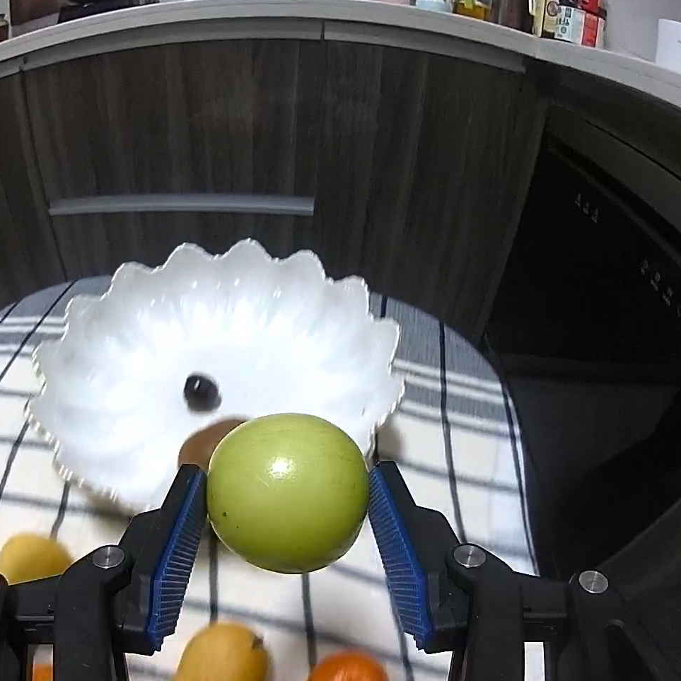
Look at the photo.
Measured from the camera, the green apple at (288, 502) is 97 mm away.
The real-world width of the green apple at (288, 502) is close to 41 mm.
